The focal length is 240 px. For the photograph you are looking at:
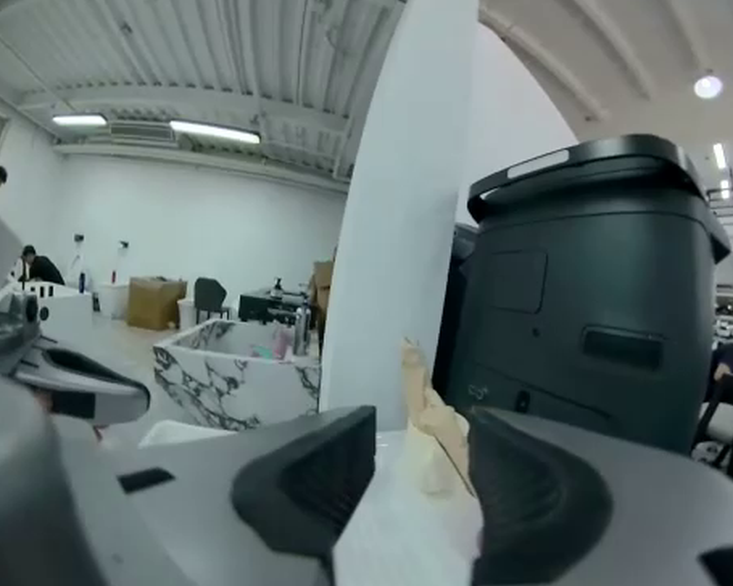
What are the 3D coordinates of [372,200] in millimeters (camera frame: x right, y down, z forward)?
(9, -195, 496)

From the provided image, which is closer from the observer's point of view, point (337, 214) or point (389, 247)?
point (389, 247)

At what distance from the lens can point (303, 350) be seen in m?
0.850

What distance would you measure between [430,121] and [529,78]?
2.735m

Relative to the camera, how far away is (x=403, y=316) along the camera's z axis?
52.6cm

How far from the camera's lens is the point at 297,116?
2.427 meters

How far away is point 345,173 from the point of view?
3.521 metres

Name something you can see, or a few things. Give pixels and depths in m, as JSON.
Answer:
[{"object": "cups", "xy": [432, 454], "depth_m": 0.264}]

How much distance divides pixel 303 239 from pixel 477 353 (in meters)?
3.803

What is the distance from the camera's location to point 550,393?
31.5 centimetres

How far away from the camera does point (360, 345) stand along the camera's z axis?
50.7cm

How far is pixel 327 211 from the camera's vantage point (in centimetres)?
403.6

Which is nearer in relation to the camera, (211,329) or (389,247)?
(389,247)

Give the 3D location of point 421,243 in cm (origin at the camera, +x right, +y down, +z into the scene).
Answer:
(12.0, -11.1, 52.6)

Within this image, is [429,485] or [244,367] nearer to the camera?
[429,485]

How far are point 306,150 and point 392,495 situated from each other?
12.662 ft

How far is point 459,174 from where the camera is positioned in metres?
0.542

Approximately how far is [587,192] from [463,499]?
1.699ft
